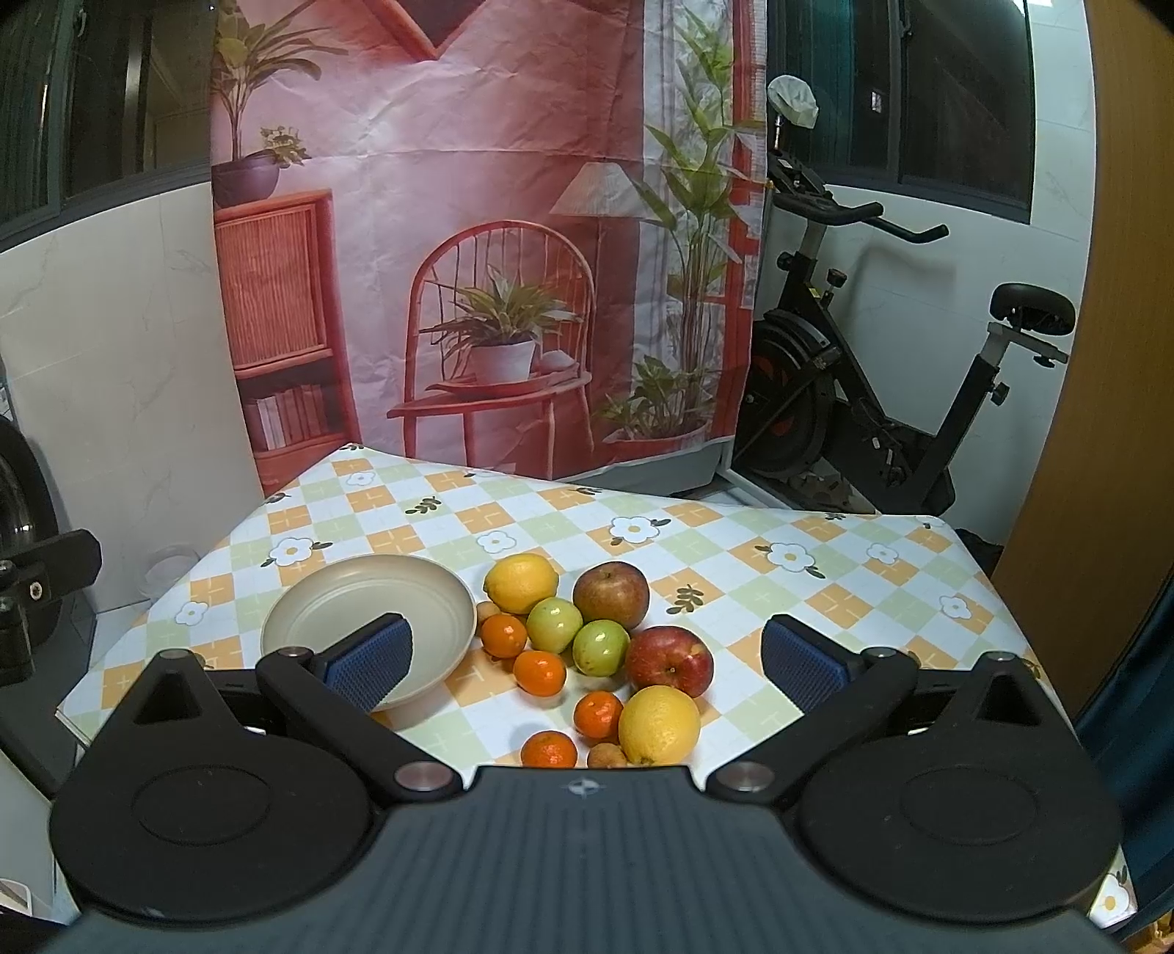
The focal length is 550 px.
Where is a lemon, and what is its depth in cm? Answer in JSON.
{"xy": [519, 581], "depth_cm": 46.5}
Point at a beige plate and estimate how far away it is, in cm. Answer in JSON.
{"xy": [340, 597], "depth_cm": 48.1}
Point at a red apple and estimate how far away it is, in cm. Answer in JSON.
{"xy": [674, 657], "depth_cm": 38.0}
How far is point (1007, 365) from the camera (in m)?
1.09
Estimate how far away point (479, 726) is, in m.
0.38
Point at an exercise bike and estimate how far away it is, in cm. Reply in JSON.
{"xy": [808, 402], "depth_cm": 139.4}
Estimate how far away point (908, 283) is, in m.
1.28
